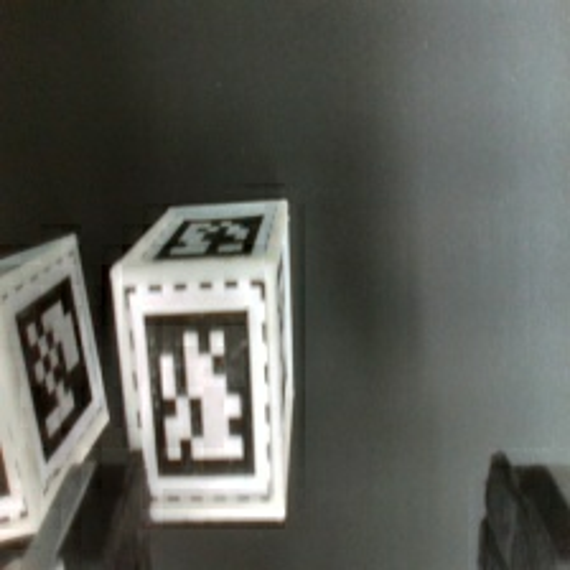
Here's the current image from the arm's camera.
From the viewpoint of this photo, pixel [293, 29] is 9.7cm away.
From the viewpoint of this photo, pixel [466, 400] is 10.7cm away.
From the viewpoint of this photo, pixel [403, 326] is 10.5cm away.
From the viewpoint of this photo, pixel [3, 260] is 10.3cm away.
From the viewpoint of this photo, pixel [324, 367] is 10.8cm away.
From the viewpoint of this photo, pixel [209, 349] is 7.5cm away.
The camera sees pixel [482, 372] at a depth of 10.5cm.
The vector from pixel [482, 372] to pixel [3, 260] has a length of 12.5cm.
